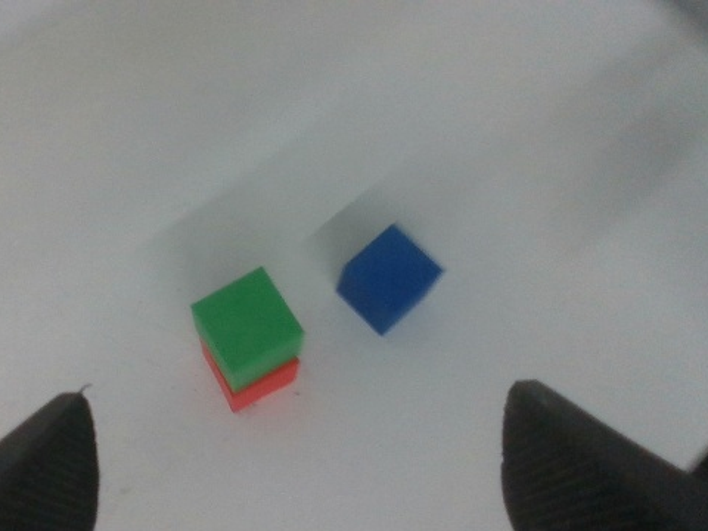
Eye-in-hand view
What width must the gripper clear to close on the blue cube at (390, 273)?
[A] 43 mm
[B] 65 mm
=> [B] 65 mm
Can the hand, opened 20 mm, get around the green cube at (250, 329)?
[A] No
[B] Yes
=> [A] No
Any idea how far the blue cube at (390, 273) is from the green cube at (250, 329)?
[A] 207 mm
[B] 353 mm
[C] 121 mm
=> [C] 121 mm
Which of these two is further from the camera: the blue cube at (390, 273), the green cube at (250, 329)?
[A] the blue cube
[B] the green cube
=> [A] the blue cube
